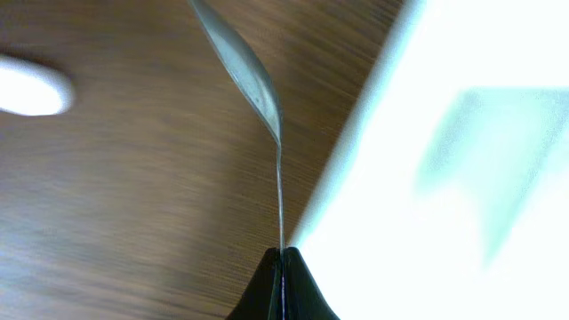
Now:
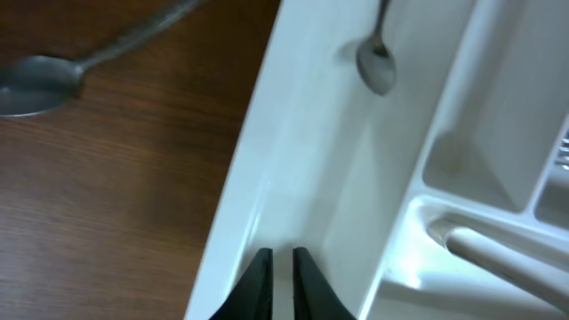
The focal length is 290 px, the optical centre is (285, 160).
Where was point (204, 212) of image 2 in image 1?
out of view
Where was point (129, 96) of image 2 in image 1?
[116, 287]
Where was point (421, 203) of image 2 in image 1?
out of view
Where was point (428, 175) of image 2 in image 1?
out of view
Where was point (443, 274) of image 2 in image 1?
out of view
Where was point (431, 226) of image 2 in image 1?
out of view
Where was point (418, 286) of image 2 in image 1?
out of view
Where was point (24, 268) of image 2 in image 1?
out of view
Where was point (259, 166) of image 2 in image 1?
out of view
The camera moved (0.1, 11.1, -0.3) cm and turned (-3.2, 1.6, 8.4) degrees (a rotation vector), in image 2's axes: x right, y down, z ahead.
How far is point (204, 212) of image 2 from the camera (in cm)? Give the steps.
In image 1: out of view, so can't triangulate
Estimated depth ~ 18.2 cm
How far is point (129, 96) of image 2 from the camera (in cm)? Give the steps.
In image 1: (116, 287)
Lens distortion: small
Without the rotation = (116, 287) rotated by (3.2, -1.6, -8.4) degrees = (129, 293)
Parallax in y = 293 - 96 = 197 px
Pixels from centre = 293 - 160 = 133 px
Depth = (focal length * move down - pixels from centre * move ahead) / parallax = (290 * 11.1 - 133 * (-0.3)) / 197 = (3219 - (-39.9)) / 197 = 3258.9 / 197 = 16.5 cm
